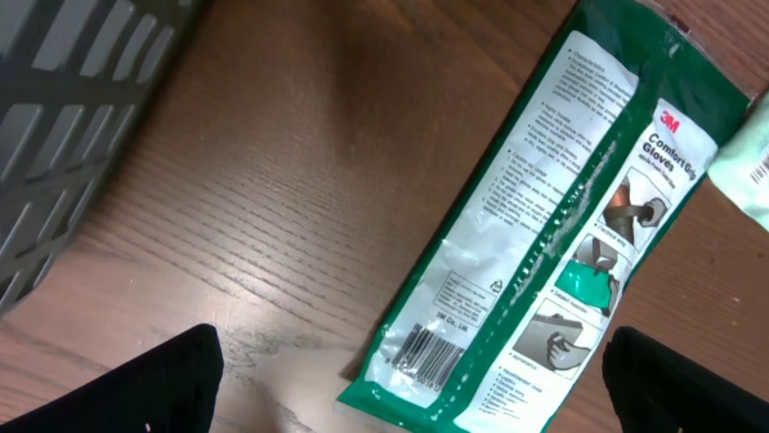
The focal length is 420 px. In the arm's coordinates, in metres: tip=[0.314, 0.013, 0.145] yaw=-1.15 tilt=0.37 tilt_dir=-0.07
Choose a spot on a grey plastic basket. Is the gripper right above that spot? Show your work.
Grey plastic basket: at (90, 22)
Where the gripper would land: (361, 223)
Error right in the image ~ -0.081 m
Error up in the image ~ 0.079 m
Image right, in the arm's axes = (cos(yaw), sin(yaw)) = (cos(-1.15), sin(-1.15)) = (0.408, -0.913)
Image up, in the arm's axes = (-sin(yaw), cos(yaw)) = (0.913, 0.408)
Move = error right * image right + error up * image up = -0.081 * (0.408, -0.913) + 0.079 * (0.913, 0.408) = (0.039, 0.106) m
New position = tip + move = (0.314, 0.013) + (0.039, 0.106) = (0.353, 0.119) m
Distance to move = sqrt(0.039**2 + 0.106**2) = 0.113 m
Lined up (within 0.02 m)? 0.113 >= 0.02, so no
